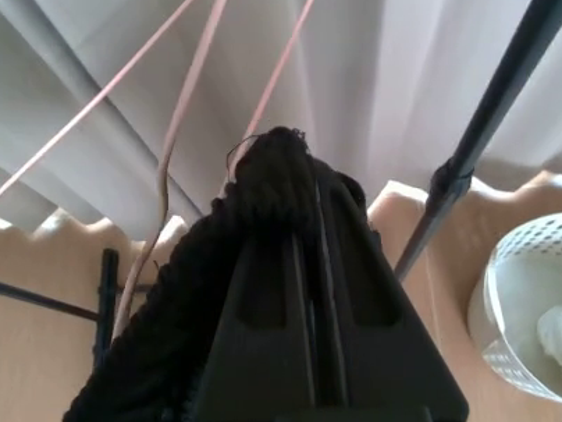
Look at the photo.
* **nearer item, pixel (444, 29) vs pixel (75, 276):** pixel (444, 29)
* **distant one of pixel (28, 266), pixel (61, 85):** pixel (28, 266)
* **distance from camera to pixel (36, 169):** 38.6 inches
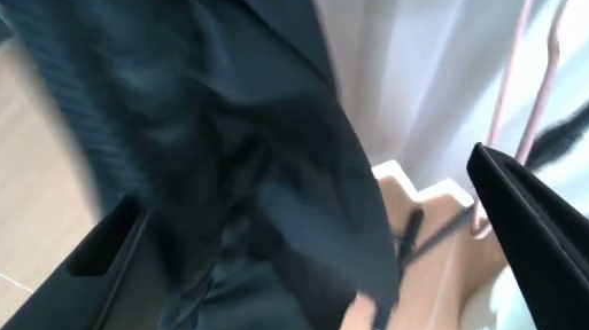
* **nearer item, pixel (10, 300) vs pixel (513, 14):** pixel (513, 14)
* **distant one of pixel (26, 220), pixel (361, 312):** pixel (26, 220)
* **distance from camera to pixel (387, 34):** 29.0 inches
